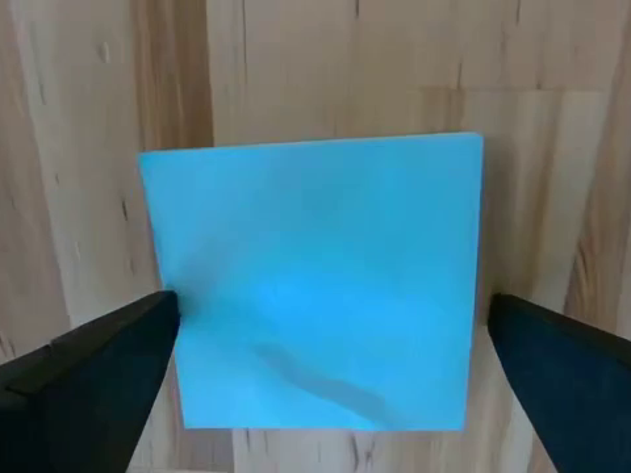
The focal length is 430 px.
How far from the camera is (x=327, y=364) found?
11.0 cm

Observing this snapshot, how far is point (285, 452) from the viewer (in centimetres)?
13.0

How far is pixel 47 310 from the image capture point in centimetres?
11.7

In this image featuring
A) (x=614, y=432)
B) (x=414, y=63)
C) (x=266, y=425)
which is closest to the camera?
(x=614, y=432)

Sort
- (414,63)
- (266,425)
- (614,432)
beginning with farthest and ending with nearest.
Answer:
(266,425)
(414,63)
(614,432)

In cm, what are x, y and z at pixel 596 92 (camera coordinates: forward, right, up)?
(9.5, 6.2, 3.2)

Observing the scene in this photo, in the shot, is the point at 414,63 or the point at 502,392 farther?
the point at 502,392

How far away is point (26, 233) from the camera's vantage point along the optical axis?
11.0 cm

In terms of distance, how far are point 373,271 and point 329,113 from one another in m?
0.038

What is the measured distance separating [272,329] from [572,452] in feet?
0.222

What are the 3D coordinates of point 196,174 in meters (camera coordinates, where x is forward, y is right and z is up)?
(0.097, -0.027, 0.014)

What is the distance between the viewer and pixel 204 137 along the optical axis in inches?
3.98

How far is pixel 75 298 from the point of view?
0.380 feet

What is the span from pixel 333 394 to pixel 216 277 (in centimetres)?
4.4

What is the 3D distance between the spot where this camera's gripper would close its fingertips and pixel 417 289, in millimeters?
20

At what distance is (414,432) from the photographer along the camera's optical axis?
126 mm

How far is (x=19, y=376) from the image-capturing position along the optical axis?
0.061m

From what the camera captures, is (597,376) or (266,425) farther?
(266,425)

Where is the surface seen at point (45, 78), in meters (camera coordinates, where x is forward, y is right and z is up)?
(0.098, -0.064, 0.037)

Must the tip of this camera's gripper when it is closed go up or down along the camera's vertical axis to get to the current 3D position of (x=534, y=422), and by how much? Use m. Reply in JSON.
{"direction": "down", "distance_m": 0.020}

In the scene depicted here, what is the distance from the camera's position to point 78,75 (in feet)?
0.320

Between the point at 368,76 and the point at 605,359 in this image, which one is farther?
the point at 368,76

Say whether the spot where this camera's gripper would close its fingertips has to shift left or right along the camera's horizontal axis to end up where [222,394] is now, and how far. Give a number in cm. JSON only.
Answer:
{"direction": "left", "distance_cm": 3.2}

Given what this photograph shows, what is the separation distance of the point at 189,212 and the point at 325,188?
32 millimetres

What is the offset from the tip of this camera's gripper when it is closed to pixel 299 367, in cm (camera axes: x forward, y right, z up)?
(0.1, -1.1, -1.4)

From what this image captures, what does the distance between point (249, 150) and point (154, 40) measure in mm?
33

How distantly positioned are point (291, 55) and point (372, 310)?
0.063 m
